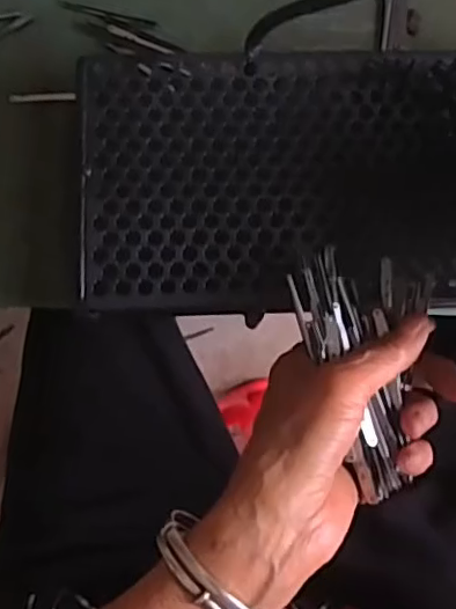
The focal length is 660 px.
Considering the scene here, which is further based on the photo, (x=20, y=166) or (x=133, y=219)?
(x=20, y=166)

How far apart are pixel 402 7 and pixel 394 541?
1.220ft

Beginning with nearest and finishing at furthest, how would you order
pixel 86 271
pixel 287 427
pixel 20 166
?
pixel 287 427 < pixel 86 271 < pixel 20 166

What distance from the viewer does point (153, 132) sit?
14.22 inches

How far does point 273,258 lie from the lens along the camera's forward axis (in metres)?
0.352

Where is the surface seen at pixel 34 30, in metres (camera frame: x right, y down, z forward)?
(-0.125, -0.177, 0.421)

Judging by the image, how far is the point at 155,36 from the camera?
16.75 inches

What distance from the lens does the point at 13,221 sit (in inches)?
16.44

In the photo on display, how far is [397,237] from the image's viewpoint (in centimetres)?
35.9

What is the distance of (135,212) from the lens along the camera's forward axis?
1.158 feet

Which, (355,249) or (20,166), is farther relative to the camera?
(20,166)

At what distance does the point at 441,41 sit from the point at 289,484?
321 millimetres

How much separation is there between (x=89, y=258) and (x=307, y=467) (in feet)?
0.519

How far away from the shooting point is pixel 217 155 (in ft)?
1.180

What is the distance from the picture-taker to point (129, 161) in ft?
1.172

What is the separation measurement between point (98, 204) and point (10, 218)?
0.313 feet

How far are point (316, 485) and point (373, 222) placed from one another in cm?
15.1

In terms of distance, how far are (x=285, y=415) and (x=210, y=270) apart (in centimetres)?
9.7

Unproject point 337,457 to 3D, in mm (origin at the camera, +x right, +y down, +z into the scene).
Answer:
(46, 65, 282)

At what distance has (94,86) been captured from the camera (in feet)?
1.185

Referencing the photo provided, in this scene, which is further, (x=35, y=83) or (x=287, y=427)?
(x=35, y=83)

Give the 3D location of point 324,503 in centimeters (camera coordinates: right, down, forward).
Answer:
(4.1, 8.4, 28.2)

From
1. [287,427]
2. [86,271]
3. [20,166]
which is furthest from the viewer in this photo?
[20,166]
